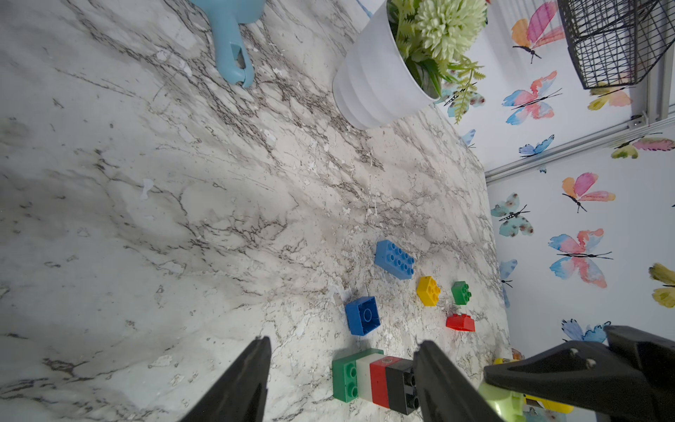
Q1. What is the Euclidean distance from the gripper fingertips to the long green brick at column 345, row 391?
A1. roughly 17 centimetres

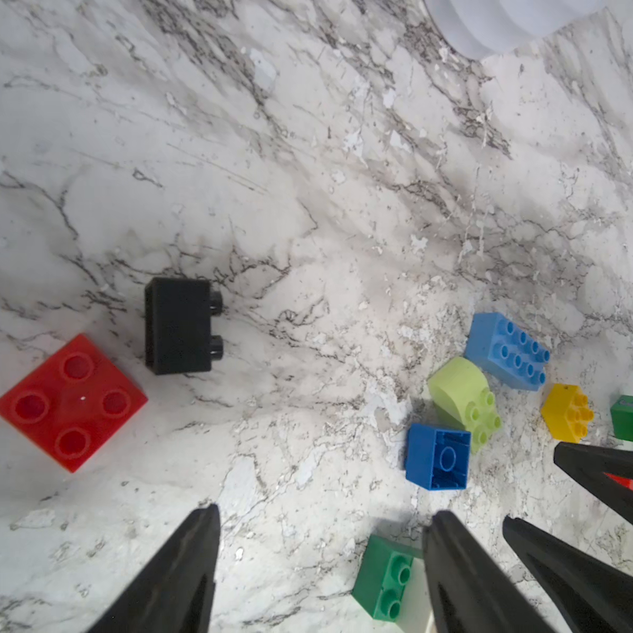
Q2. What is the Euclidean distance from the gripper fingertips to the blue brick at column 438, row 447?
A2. roughly 14 centimetres

